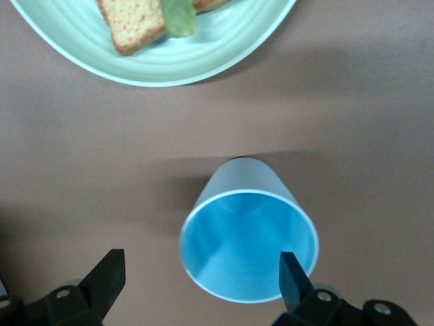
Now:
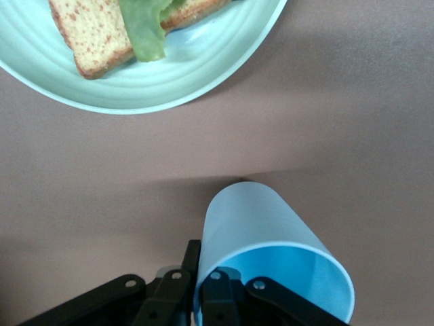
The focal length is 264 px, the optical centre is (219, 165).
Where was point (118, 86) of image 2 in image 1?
[147, 63]
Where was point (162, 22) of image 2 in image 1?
[192, 3]
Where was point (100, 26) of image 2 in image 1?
[136, 6]
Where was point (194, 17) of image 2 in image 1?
[220, 0]
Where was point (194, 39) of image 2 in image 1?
[217, 21]
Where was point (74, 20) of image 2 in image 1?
[113, 1]
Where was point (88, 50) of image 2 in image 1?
[124, 28]
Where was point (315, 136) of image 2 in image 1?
[324, 115]
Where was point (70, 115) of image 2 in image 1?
[100, 91]
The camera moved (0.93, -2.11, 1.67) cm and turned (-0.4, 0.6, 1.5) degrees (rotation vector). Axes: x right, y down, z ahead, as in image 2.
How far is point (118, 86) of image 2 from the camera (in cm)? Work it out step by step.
Same point in image 1: (147, 63)
Lens distortion: small
With the camera's turn undone = (147, 63) rotated by (0.4, -0.6, -1.5) degrees = (141, 63)
Shift in x = 141 - 118 = 23 px
Pixels from centre = 141 - 219 = -78 px
Depth = (focal length × move right - pixels from centre × move ahead) / shift = (264 × 0.93 - (-78) × 1.67) / 23 = (245.52 - (-130.26)) / 23 = 375.78 / 23 = 16.3 cm
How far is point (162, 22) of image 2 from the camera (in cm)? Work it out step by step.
Same point in image 1: (192, 3)
Lens distortion: small
With the camera's turn undone = (192, 3) rotated by (0.4, -0.6, -1.5) degrees = (185, 1)
Shift in x = 185 - 162 = 23 px
Pixels from centre = 185 - 219 = -34 px
Depth = (focal length × move right - pixels from centre × move ahead) / shift = (264 × 0.93 - (-34) × 1.67) / 23 = (245.52 - (-56.78)) / 23 = 302.3 / 23 = 13.1 cm
